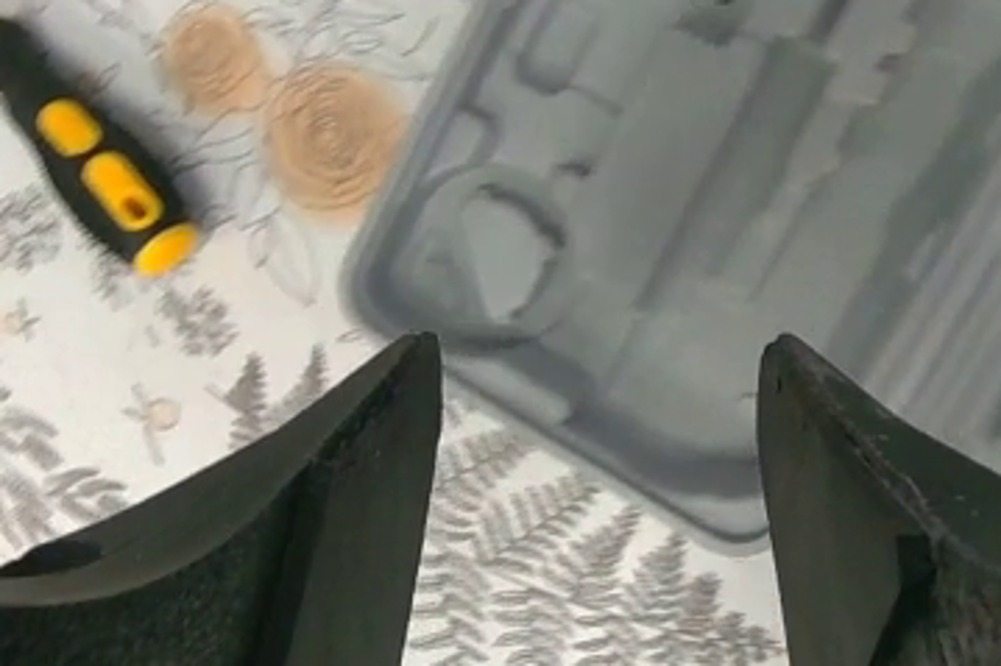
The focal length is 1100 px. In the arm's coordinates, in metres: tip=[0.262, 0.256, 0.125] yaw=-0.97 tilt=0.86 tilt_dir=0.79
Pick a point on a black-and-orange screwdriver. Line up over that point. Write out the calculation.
Black-and-orange screwdriver: pixel (110, 179)
Going straight down, the gripper lands at: (705, 284)
Offset right in the picture ~ -0.146 m
Offset up in the picture ~ 0.026 m
Picture right, in the arm's axes = (cos(yaw), sin(yaw)) = (cos(-0.97), sin(-0.97)) = (0.565, -0.825)
Picture up, in the arm's axes = (-sin(yaw), cos(yaw)) = (0.825, 0.565)
Move = offset right * picture right + offset up * picture up = -0.146 * (0.565, -0.825) + 0.026 * (0.825, 0.565) = (-0.061, 0.135) m
Target = tip + move = (0.262, 0.256) + (-0.061, 0.135) = (0.201, 0.391) m
Length of the move = sqrt((-0.061)**2 + 0.135**2) = 0.148 m
Lined up before moving (within 0.02 m)? 0.148 >= 0.02, so no
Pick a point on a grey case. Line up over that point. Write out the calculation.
Grey case: pixel (904, 34)
Going straight down, the gripper lands at: (705, 284)
Offset right in the picture ~ 0.047 m
Offset up in the picture ~ 0.059 m
Picture right, in the arm's axes = (cos(yaw), sin(yaw)) = (cos(-0.97), sin(-0.97)) = (0.565, -0.825)
Picture up, in the arm's axes = (-sin(yaw), cos(yaw)) = (0.825, 0.565)
Move = offset right * picture right + offset up * picture up = 0.047 * (0.565, -0.825) + 0.059 * (0.825, 0.565) = (0.075, -0.005) m
Target = tip + move = (0.262, 0.256) + (0.075, -0.005) = (0.337, 0.251) m
Length of the move = sqrt(0.075**2 + (-0.005)**2) = 0.075 m
Lined up before moving (within 0.02 m)? 0.075 >= 0.02, so no
